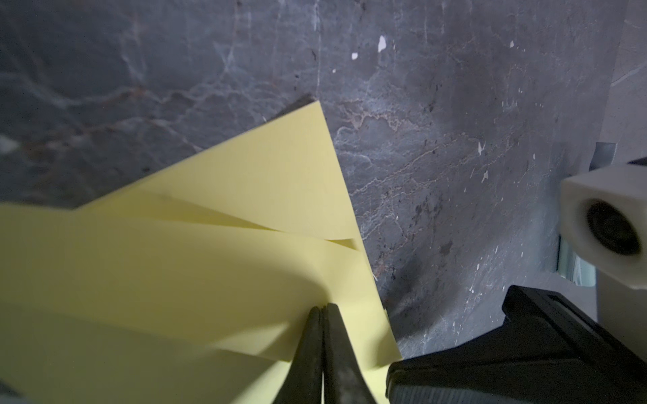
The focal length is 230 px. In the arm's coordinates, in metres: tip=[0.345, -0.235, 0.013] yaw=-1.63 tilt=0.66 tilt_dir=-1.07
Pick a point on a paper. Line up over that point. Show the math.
Paper: at (198, 258)
Spot straight below the gripper: (318, 319)
Offset right in the picture: about -0.042 m
Offset up in the picture: about 0.037 m
Picture right, in the arm's axes = (cos(yaw), sin(yaw)) = (cos(-1.63), sin(-1.63)) = (-0.059, -0.998)
Picture up, in the arm's axes = (-sin(yaw), cos(yaw)) = (0.998, -0.059)
Move = offset right * picture right + offset up * picture up = -0.042 * (-0.059, -0.998) + 0.037 * (0.998, -0.059) = (0.039, 0.040) m
New position = tip + move = (0.345, -0.235) + (0.039, 0.040) = (0.384, -0.195) m
Distance to move = sqrt(0.039^2 + 0.040^2) = 0.056 m
Lined up already (within 0.02 m)? 0.056 >= 0.02, so no
